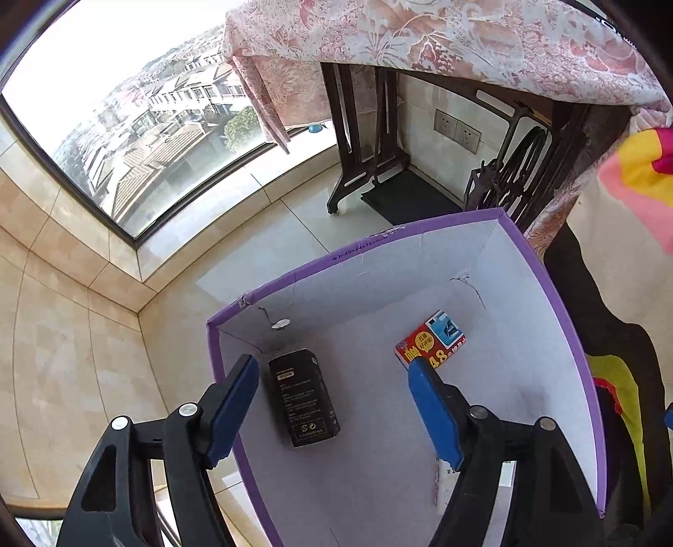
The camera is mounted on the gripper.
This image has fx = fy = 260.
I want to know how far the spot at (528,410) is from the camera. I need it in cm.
18.6cm

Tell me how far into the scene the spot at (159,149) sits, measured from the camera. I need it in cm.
71.4cm

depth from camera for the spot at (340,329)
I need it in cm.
25.5cm

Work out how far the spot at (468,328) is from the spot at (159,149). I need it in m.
1.097m

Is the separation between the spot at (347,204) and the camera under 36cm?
no

